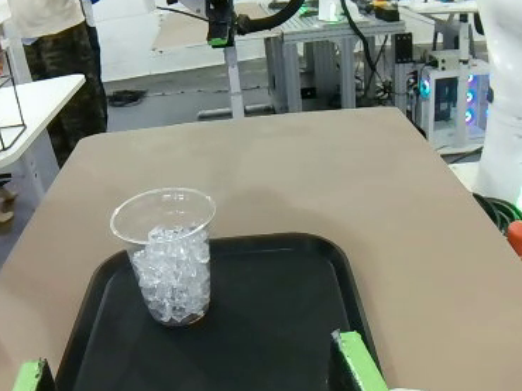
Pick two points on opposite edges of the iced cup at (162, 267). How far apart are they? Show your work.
True size: about 12.5 cm
Edge pixels: (162, 189), (162, 323)
Apparent size = 323 - 189 = 134 px
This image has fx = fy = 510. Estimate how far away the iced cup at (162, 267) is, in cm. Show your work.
Depth = focal length * true size / apparent size = 510 * 12.5 / 134 = 47.6 cm
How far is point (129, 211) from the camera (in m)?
0.464
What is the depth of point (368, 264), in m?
0.503
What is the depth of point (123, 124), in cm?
345.0
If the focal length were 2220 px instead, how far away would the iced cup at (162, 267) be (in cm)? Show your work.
Depth = focal length * true size / apparent size = 2220 * 12.5 / 134 = 207.1 cm
